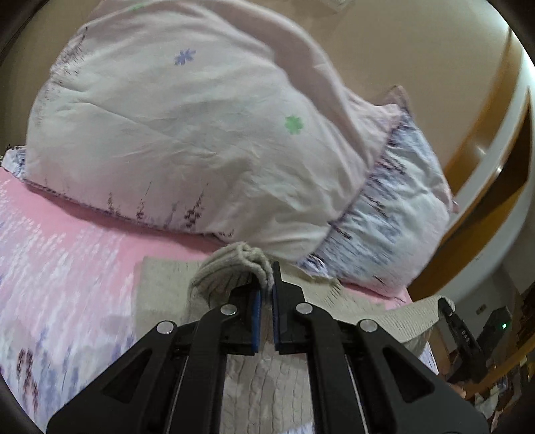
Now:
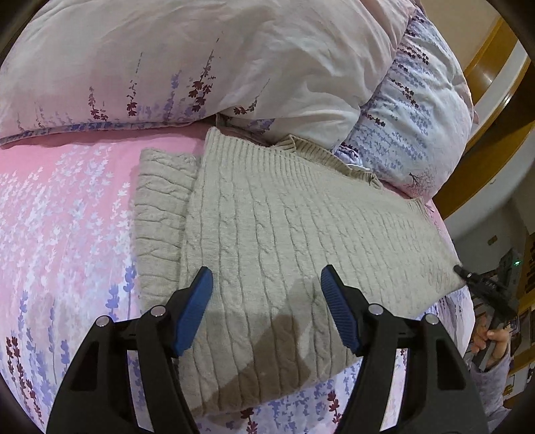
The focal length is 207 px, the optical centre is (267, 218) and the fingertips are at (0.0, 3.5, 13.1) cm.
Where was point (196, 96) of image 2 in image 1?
[189, 219]
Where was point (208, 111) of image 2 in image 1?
[198, 230]
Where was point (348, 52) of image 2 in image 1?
[315, 189]
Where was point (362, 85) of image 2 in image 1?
[329, 211]
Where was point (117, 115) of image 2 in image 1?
[128, 215]
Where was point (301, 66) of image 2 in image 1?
[271, 207]
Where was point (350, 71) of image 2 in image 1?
[315, 205]
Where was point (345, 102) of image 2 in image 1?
[312, 225]
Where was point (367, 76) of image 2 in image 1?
[335, 202]
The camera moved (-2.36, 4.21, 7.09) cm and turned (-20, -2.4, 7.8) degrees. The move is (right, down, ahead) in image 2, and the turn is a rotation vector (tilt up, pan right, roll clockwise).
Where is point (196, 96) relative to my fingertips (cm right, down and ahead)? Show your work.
In image 1: (189, 219)
Lens distortion: too large to triangulate
Depth by eye: about 15.5 cm
Right of the camera: about -6.3 cm
Down from the camera: about -11.0 cm
From the fingertips = (right, down, depth) - fingertips = (-6.3, -11.0, 15.5) - (0.0, 3.5, 13.1) = (-6.3, -14.5, 2.4) cm
Is that point where the fingertips would close? no
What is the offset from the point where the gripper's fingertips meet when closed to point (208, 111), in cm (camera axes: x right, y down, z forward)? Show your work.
In image 1: (198, 230)
Lens distortion: too large to triangulate
Depth by eye: about 17.4 cm
Right of the camera: about -5.6 cm
Down from the camera: about -10.2 cm
From the fingertips = (right, down, depth) - fingertips = (-5.6, -10.2, 17.4) - (0.0, 3.5, 13.1) = (-5.6, -13.7, 4.3) cm
Is that point where the fingertips would close? no
